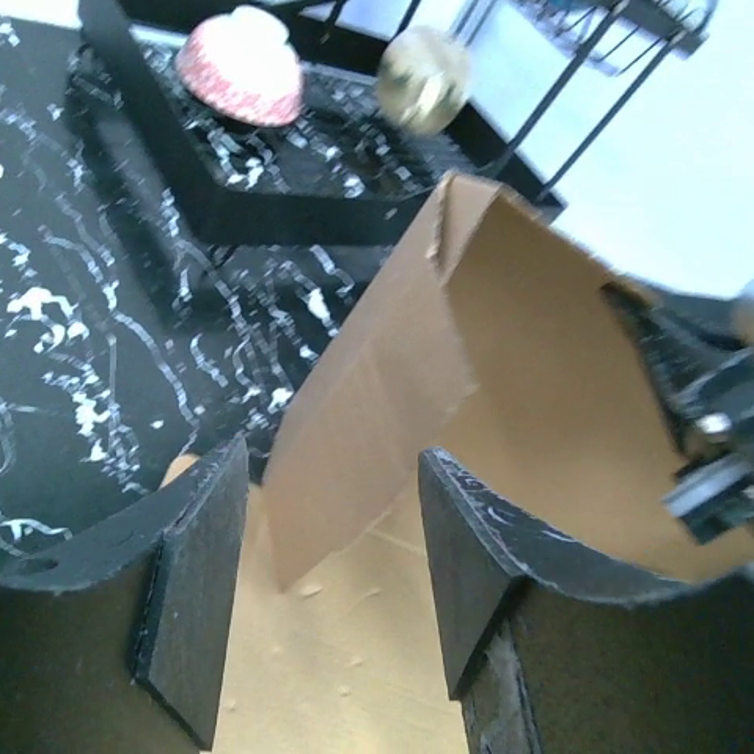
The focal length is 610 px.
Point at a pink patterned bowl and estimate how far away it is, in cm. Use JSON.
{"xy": [239, 63], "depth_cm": 50.7}
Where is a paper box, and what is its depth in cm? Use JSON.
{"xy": [484, 349], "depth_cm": 29.8}
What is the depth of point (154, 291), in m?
0.391
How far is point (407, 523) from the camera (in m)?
0.366
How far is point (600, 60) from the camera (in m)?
0.517
